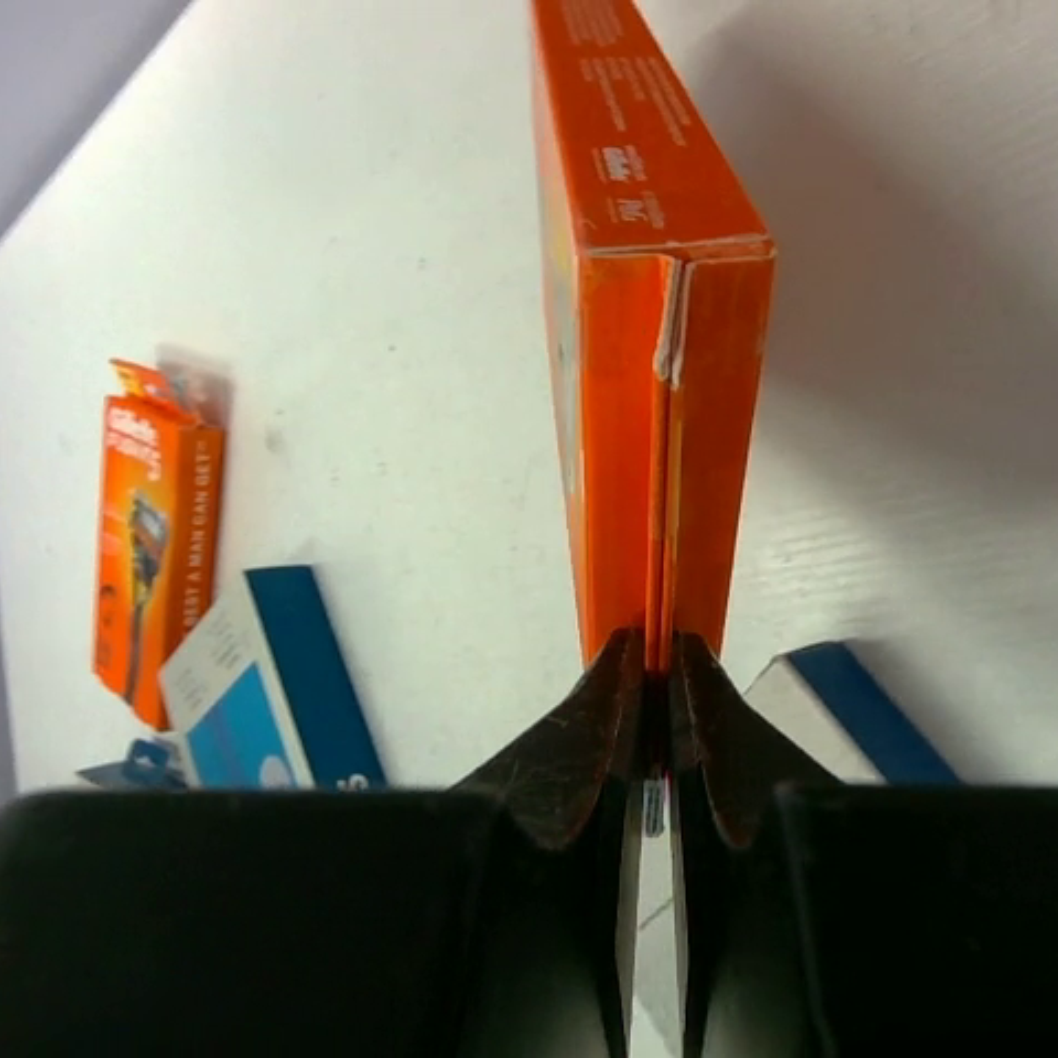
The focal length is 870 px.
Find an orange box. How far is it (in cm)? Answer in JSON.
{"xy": [162, 479], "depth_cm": 47.1}
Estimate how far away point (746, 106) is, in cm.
26.2
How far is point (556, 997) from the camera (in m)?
0.060
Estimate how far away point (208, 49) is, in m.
0.470
